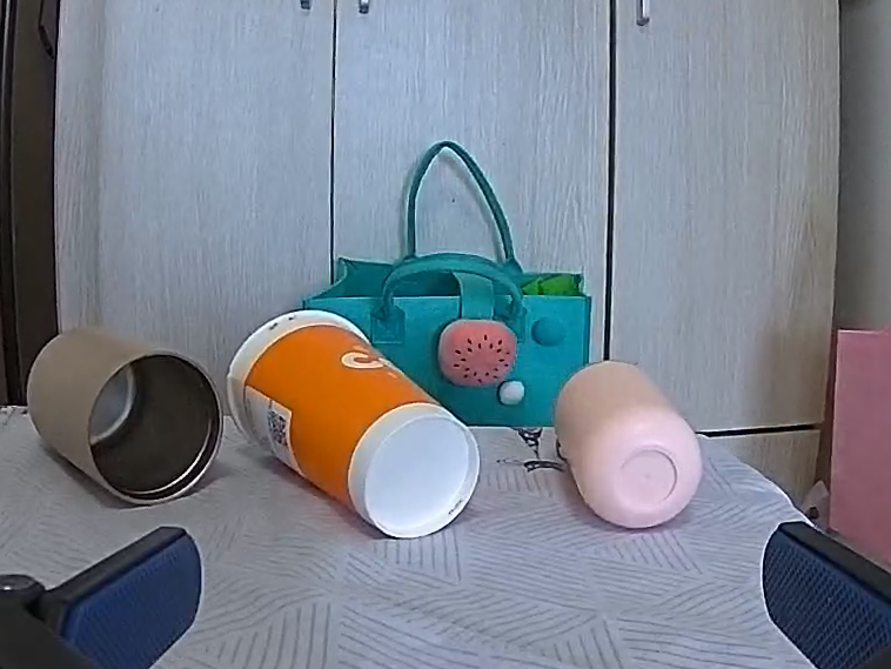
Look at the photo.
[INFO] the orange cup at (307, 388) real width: 0.067 m
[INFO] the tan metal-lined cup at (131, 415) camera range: 0.450 m
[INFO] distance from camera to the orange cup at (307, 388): 0.411 m
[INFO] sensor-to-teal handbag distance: 0.875 m
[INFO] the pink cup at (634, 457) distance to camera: 0.385 m
